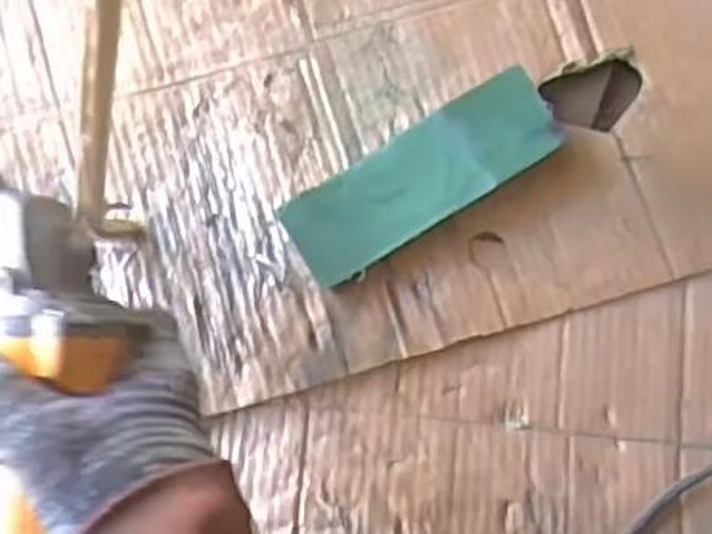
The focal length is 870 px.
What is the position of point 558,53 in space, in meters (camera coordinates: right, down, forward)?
(0.126, -0.134, 0.548)

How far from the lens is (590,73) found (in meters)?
0.552

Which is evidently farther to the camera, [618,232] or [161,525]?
[618,232]

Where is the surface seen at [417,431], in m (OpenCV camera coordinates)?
(0.036, 0.097, 0.517)

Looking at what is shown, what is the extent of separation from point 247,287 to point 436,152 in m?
0.139

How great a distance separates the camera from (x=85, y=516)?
0.325 m

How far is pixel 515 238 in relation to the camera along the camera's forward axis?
528 mm

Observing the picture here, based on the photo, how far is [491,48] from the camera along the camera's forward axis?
0.546m

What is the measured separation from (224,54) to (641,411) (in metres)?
0.336

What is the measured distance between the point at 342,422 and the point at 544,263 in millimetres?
153

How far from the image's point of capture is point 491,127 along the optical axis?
0.518 meters

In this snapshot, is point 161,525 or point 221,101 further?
point 221,101

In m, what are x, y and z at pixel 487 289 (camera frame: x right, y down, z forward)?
(0.078, 0.013, 0.524)

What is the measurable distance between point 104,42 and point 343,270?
0.215m

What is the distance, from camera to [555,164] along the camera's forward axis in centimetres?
53.0

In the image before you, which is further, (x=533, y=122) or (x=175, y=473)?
(x=533, y=122)

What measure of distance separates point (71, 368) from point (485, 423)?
25.7 centimetres

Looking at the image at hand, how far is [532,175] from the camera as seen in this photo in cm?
53.1

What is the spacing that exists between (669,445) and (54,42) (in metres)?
0.451

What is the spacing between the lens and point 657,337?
522 mm

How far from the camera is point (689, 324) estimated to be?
1.713ft
